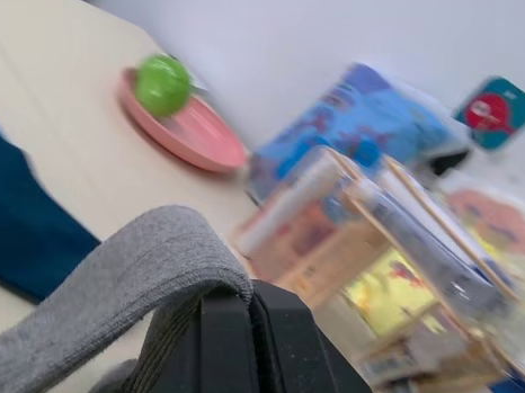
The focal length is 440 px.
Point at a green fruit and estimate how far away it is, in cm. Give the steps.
Pixel: (163, 88)
Edges: (163, 55), (163, 116)
Size in pixels = 116 - 55 = 61 px
Real size ≈ 7.0 cm
Depth = focal length · real size / size in pixels = 440 · 7.0 / 61 = 50.5 cm
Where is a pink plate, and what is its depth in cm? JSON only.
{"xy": [196, 135], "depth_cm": 60.9}
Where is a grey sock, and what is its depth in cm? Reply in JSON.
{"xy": [166, 259], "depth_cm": 9.3}
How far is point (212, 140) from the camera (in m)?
0.62
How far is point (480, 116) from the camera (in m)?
0.57
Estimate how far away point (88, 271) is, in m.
0.11
